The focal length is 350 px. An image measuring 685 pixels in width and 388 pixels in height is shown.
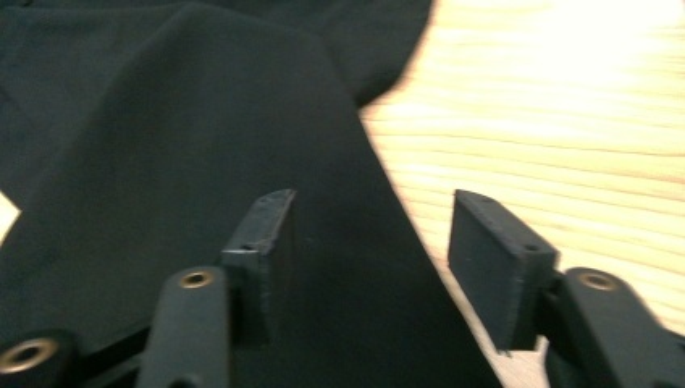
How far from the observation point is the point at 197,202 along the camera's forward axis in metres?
0.168

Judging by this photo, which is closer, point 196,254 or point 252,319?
point 252,319

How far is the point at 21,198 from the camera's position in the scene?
0.576ft

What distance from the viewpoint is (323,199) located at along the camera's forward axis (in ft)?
0.502

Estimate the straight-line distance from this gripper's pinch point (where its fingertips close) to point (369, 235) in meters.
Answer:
0.025

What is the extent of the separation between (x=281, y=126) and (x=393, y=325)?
10.9 cm

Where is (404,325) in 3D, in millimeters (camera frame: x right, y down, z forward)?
(20, 41, 109)

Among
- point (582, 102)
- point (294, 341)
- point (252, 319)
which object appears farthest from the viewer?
point (582, 102)

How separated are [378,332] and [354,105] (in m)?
0.108

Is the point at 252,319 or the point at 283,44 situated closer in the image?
the point at 252,319

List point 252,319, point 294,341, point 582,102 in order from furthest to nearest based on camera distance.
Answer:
point 582,102
point 294,341
point 252,319

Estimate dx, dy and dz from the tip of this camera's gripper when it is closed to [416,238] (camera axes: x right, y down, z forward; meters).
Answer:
(0.018, 0.010, 0.014)

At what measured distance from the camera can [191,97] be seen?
0.193 meters

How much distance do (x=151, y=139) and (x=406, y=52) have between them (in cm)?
14.5

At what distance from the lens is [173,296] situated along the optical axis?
61 millimetres

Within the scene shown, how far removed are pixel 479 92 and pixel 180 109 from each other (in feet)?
0.514

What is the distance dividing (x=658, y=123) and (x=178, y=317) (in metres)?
0.197

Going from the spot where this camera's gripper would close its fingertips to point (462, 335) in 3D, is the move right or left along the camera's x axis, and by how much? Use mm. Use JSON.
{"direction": "right", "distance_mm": 26}

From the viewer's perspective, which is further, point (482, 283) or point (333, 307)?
point (333, 307)

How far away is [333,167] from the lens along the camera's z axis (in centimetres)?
16.1

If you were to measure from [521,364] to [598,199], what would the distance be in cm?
8.0

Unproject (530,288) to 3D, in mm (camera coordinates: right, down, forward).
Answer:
(38, 19, 69)

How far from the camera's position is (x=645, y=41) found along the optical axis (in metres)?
0.178

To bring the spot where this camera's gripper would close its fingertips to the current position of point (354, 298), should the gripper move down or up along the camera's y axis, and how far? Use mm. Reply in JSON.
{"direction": "down", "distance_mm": 30}

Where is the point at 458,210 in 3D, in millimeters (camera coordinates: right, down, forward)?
(31, 5, 94)

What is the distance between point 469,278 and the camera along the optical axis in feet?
0.290

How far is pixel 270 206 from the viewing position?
9.2cm
